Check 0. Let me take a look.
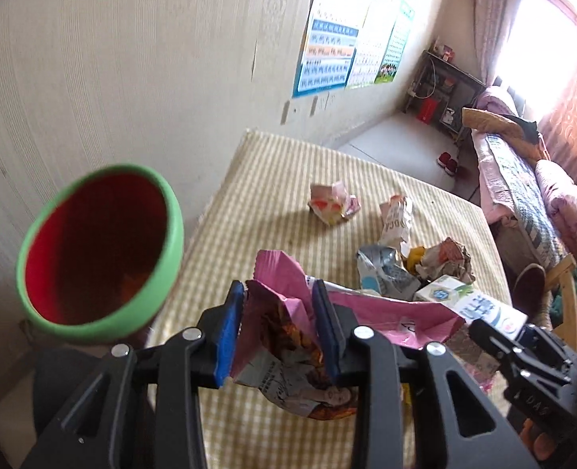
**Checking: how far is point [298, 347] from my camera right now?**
0.104 m.

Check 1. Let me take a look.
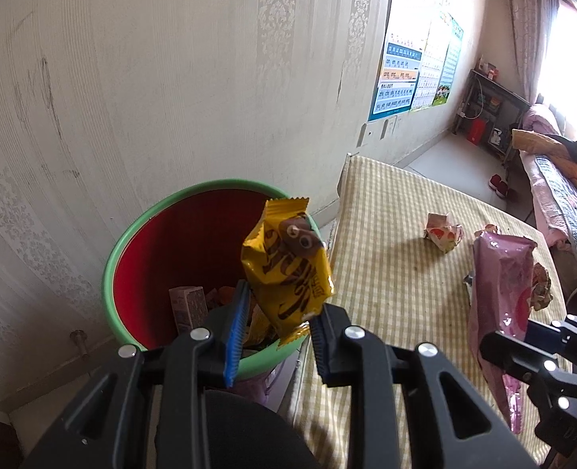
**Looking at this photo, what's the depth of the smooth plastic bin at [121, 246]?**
0.244 m.

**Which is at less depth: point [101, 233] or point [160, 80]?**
Point [160, 80].

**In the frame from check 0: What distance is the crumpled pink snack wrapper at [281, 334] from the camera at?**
0.108 m.

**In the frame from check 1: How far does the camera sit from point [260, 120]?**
0.448 m.

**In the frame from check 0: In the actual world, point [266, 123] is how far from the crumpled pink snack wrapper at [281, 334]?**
0.723 m.

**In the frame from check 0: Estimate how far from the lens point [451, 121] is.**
1.914 m.

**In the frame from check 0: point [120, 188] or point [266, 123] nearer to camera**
Point [120, 188].

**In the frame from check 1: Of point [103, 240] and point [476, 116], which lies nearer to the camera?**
Point [103, 240].

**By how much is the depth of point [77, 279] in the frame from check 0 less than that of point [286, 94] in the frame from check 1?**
0.142 m.

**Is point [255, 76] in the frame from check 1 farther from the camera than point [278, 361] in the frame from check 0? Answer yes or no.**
Yes.

